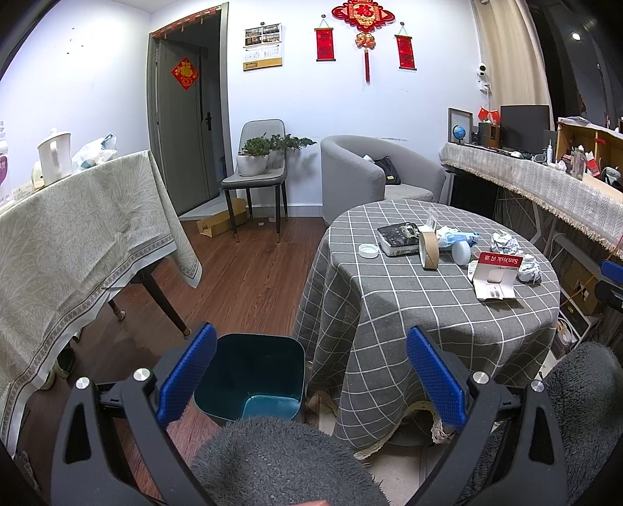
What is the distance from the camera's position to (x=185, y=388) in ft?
0.242

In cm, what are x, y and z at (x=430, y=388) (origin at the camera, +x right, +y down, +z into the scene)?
(5.1, 5.5, 8.1)

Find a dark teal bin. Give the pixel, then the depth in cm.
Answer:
(253, 378), 61.6 cm

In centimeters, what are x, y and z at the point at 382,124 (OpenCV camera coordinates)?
(55.6, -101.5, 156.1)

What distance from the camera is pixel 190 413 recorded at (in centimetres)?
57.3

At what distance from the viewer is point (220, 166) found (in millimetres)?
2785

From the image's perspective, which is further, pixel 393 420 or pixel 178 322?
pixel 178 322

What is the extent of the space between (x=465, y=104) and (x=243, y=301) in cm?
218.2

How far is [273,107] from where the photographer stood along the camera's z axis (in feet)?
5.131

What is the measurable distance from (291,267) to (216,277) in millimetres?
425

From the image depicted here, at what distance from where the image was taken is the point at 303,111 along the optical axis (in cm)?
156.9

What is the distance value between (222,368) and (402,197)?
1.158 meters

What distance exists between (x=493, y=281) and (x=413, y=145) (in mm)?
1724

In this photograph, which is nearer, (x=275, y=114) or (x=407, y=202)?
(x=407, y=202)

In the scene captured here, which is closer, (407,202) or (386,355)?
(386,355)

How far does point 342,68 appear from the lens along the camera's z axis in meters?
1.364

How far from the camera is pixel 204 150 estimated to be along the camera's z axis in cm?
242.6

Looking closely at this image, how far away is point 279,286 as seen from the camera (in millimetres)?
1163
